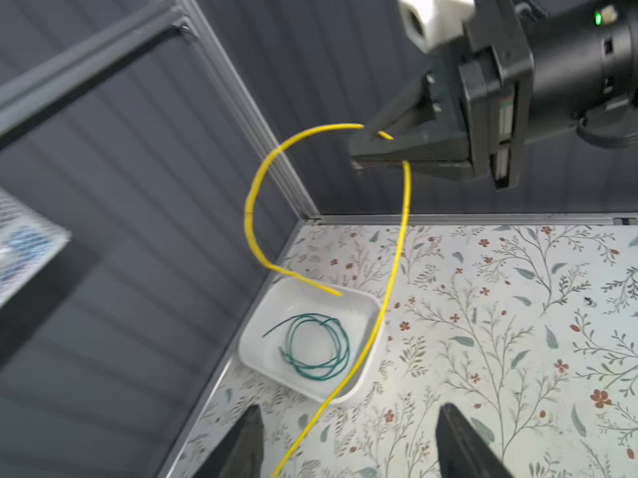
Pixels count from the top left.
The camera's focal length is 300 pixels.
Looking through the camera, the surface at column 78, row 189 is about 448 millimetres away.
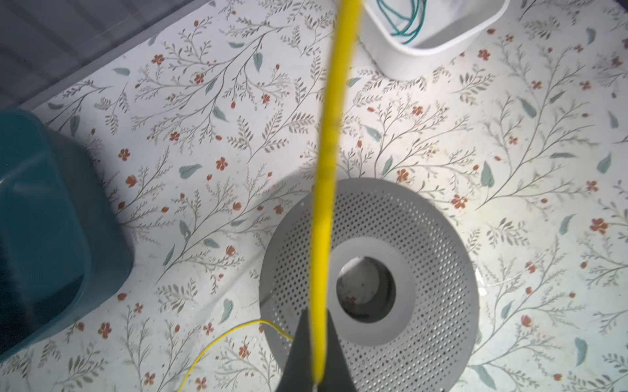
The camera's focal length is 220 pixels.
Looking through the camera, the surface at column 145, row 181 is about 302 millimetres away.
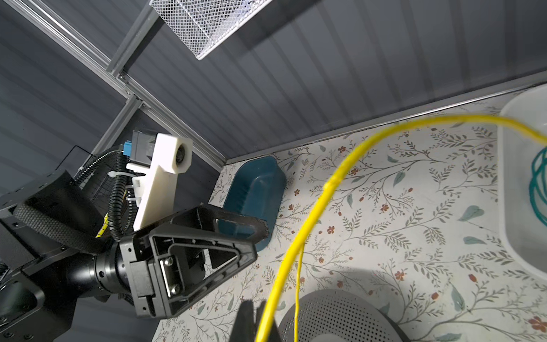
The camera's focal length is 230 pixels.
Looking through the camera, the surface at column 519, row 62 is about 430 millimetres away.
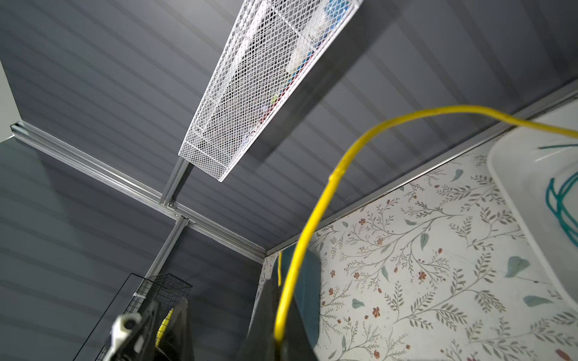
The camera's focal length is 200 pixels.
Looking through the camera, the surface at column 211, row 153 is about 399 millimetres away.
